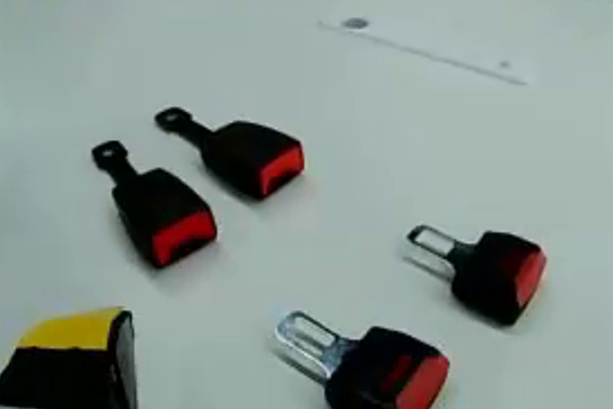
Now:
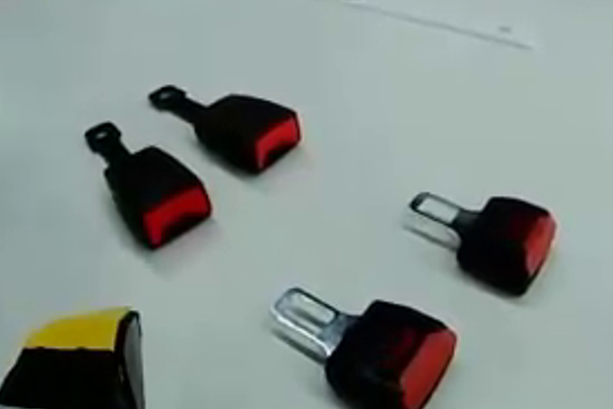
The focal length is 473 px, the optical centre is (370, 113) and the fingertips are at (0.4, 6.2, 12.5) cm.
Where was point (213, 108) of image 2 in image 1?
[220, 133]
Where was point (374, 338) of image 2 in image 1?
[372, 362]
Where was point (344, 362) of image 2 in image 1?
[343, 383]
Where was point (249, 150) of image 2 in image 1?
[254, 177]
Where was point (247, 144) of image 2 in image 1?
[252, 170]
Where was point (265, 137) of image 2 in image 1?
[269, 165]
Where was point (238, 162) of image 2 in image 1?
[243, 187]
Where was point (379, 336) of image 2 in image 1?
[376, 360]
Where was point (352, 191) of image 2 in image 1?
[353, 220]
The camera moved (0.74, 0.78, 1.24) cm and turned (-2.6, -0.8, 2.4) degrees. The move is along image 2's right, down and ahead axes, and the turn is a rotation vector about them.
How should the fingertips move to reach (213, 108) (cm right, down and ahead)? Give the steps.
Match in image 1: (220, 133)
Lens distortion: small
Without the rotation = (220, 133) rotated by (2.6, 0.8, -2.4) degrees = (228, 118)
Disparity in x = 228 - 213 = 15 px
Pixels from centre = 228 - 370 = -142 px
Depth = (focal length × move right - pixels from centre × move ahead) / disparity = (473 × 0.74 - (-142) × 1.24) / 15 = (350.02 - (-176.08)) / 15 = 526.1 / 15 = 35.1 cm
Right of the camera ≈ -12.1 cm
Down from the camera ≈ -0.4 cm
Offset = (right, down, depth) - fingertips = (-12.1, -0.4, 35.1) - (0.4, 6.2, 12.5) = (-12.5, -6.6, 22.6) cm
Is that point where the fingertips would close? no
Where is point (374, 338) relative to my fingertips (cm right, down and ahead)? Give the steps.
Match in image 1: (372, 362)
Lens distortion: too large to triangulate
Depth ≈ 20.0 cm
Right of the camera ≈ 0.2 cm
Down from the camera ≈ 10.4 cm
Offset = (right, down, depth) - fingertips = (0.2, 10.4, 20.0) - (0.4, 6.2, 12.5) = (-0.2, 4.2, 7.5) cm
Is that point where the fingertips would close? no
